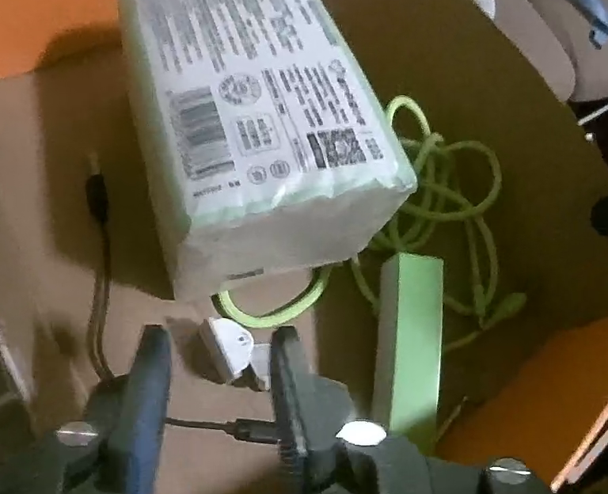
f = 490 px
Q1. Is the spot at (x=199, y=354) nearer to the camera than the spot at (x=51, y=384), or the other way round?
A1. Between the spot at (x=199, y=354) and the spot at (x=51, y=384), the nearer to the camera turns out to be the spot at (x=51, y=384).

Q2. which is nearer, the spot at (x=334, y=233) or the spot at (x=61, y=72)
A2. Comparing how far the spot at (x=334, y=233) and the spot at (x=61, y=72) are from the camera, the nearer is the spot at (x=334, y=233).

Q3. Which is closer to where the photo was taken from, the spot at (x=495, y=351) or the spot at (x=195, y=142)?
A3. For the spot at (x=495, y=351) versus the spot at (x=195, y=142), closer to the camera is the spot at (x=195, y=142).

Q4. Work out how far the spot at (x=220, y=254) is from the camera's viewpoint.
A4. The distance from the camera to the spot at (x=220, y=254) is 0.170 meters.

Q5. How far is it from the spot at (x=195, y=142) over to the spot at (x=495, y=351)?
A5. From the spot at (x=195, y=142) to the spot at (x=495, y=351) it is 0.198 meters.

